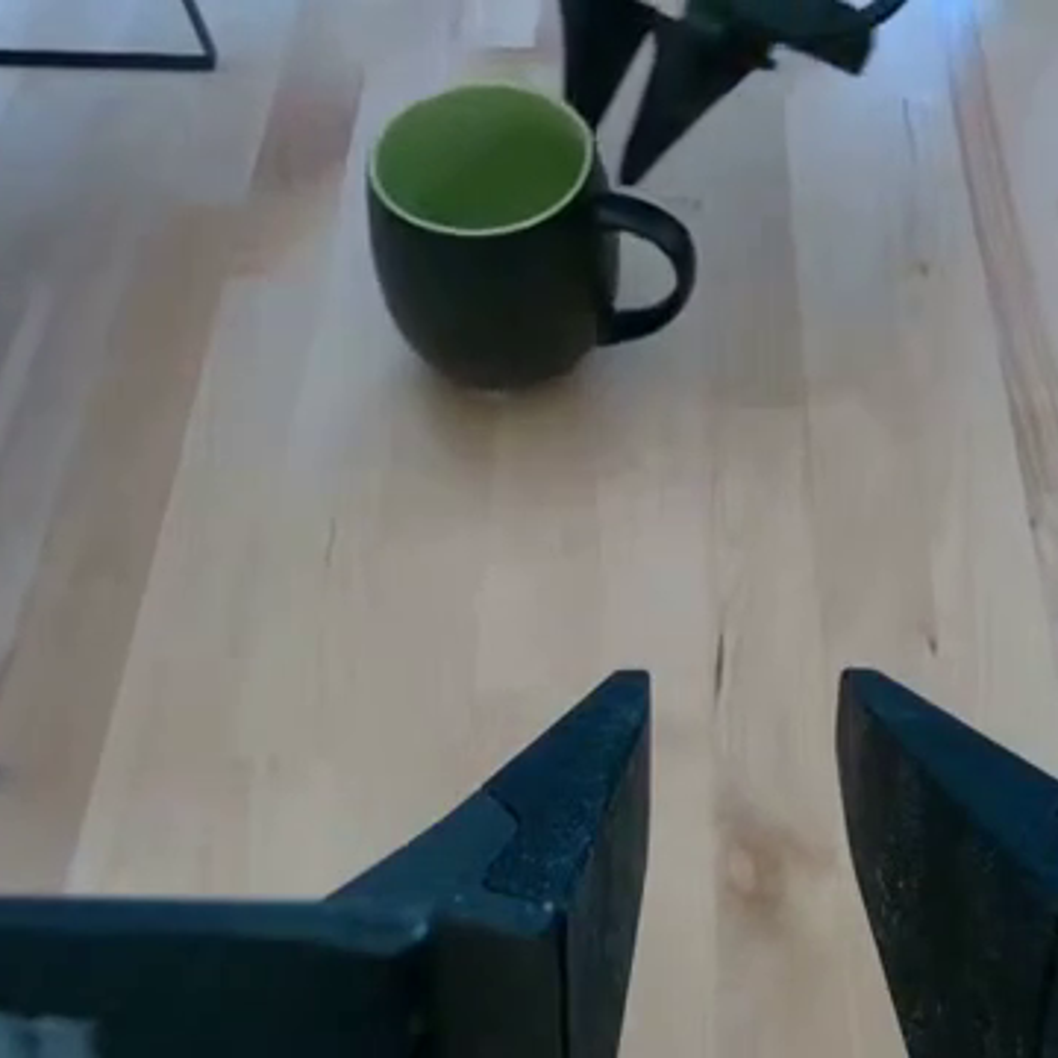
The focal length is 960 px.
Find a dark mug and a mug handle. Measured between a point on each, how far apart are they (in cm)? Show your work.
Dark mug: pixel (483, 280), depth ≈ 35.7 cm
Mug handle: pixel (627, 216), depth ≈ 37.2 cm
Difference across the image ≈ 6.1 cm
Depth difference = 37.2 − 35.7 = 1.5 cm
Total distance = √(difference across the image² + depth difference²) = √(6.1² + 1.5²) = 6.3 cm
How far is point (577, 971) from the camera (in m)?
0.063
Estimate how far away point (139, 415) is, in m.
0.427
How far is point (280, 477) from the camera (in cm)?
41.4
